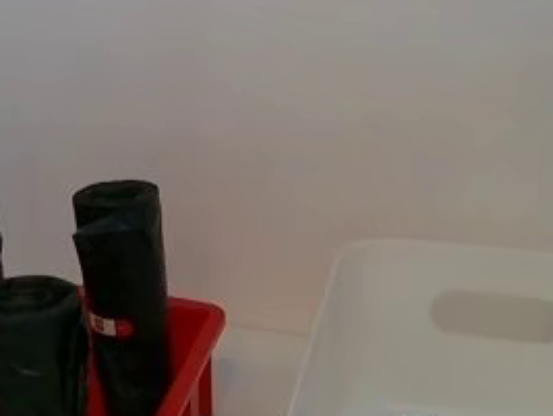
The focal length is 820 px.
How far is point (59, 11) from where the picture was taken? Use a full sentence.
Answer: From where the picture was taken, point (59, 11) is about 56.1 centimetres away.
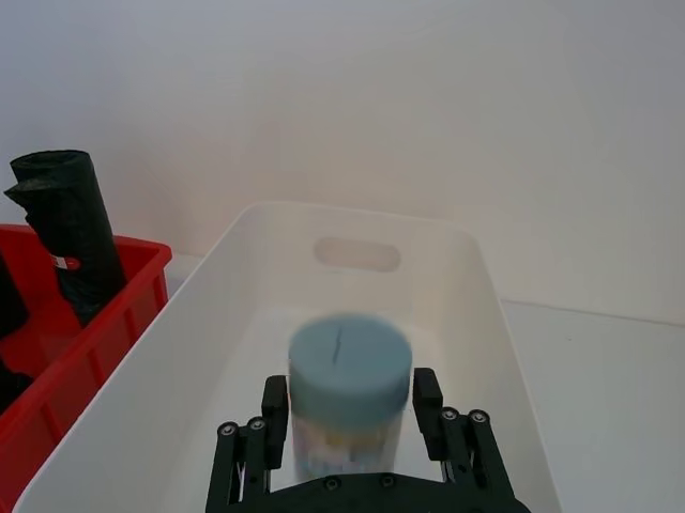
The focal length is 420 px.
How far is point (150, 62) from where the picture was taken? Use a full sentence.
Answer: From where the picture was taken, point (150, 62) is about 38.9 centimetres away.
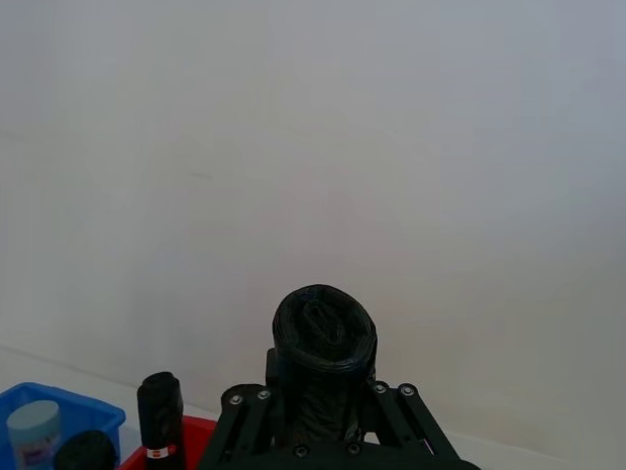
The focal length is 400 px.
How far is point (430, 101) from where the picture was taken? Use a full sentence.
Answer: From where the picture was taken, point (430, 101) is about 39.6 centimetres away.
